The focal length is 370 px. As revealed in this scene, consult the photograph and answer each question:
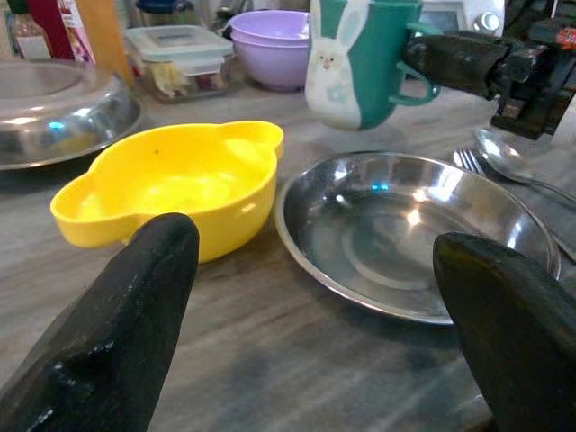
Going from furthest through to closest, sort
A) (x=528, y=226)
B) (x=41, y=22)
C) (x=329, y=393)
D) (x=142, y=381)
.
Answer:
(x=41, y=22)
(x=528, y=226)
(x=329, y=393)
(x=142, y=381)

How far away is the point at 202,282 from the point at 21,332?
92mm

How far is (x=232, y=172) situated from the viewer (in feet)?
0.842

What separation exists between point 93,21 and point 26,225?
0.783ft

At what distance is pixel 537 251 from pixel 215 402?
190 mm

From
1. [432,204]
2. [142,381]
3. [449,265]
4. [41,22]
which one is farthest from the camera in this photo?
[41,22]

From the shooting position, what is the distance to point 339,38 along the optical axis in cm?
23.5

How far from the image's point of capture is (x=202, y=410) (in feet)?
0.504

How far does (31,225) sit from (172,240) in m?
0.222

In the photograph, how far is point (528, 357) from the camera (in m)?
0.064

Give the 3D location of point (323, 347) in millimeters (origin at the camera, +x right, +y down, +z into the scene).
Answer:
(16, 66, 180)

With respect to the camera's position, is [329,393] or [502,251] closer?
[502,251]

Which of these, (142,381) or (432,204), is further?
(432,204)

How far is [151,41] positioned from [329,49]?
28.2cm

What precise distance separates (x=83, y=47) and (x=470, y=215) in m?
0.404

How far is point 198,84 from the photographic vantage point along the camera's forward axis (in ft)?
1.410

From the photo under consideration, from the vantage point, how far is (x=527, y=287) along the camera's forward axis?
6.6 cm

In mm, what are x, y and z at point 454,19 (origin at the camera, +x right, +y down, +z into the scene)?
(245, -294, 539)

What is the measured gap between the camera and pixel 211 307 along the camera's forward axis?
197mm

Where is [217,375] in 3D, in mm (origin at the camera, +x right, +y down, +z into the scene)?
(-34, 74, 166)

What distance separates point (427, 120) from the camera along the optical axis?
423 millimetres

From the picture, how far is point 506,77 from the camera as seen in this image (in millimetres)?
186

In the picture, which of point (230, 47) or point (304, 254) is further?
point (230, 47)
